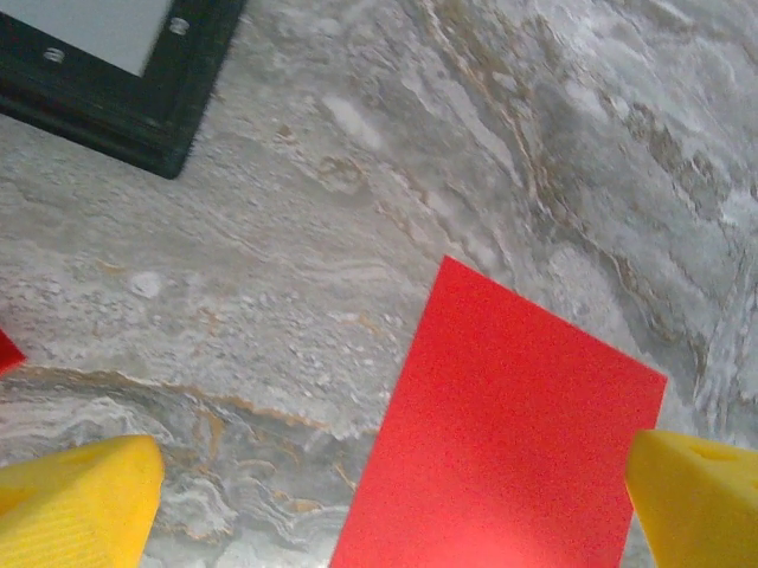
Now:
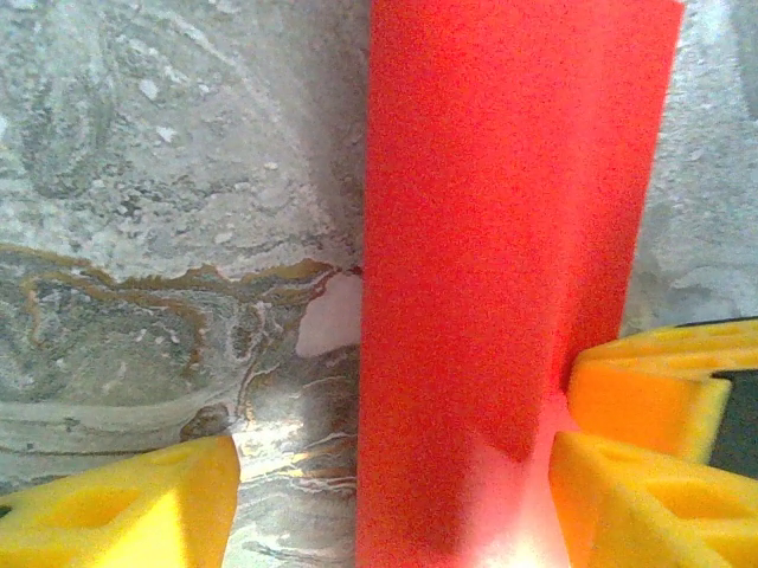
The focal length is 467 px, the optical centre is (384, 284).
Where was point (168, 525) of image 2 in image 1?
on the gripper
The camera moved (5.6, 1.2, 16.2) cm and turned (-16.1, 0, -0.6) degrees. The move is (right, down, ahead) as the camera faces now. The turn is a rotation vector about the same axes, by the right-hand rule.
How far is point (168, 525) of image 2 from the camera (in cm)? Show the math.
Same point in image 1: it moves with the camera, so can't triangulate
Estimated depth ≈ 6.7 cm
